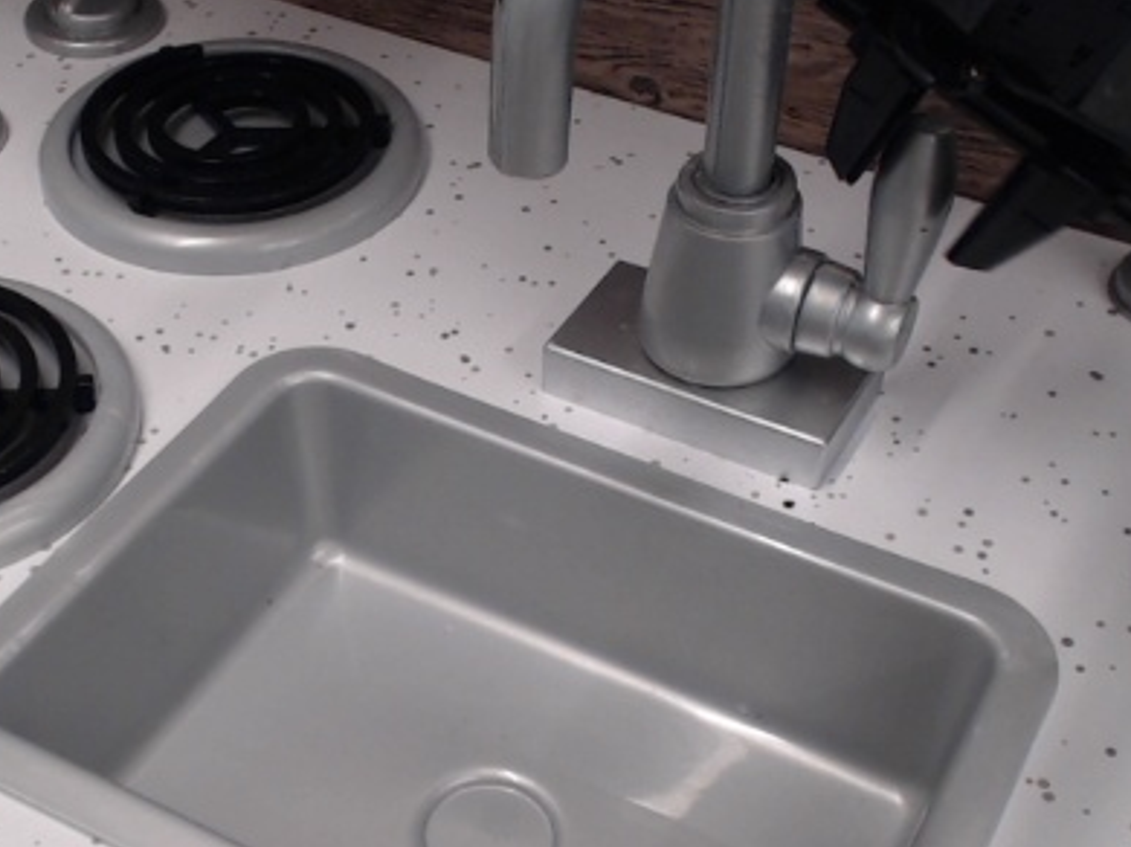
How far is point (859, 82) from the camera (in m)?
0.434
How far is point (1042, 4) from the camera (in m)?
0.388
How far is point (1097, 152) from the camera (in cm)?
41.8
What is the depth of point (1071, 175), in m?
0.418
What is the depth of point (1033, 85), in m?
0.405
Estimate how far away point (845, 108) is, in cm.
44.4
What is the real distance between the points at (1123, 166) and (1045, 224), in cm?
2.2
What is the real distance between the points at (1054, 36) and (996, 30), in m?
0.014
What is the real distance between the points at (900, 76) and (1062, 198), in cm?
4.9
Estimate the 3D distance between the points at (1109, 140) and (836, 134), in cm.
6.8
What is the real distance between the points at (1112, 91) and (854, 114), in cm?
6.3
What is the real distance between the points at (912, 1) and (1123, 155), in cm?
6.2
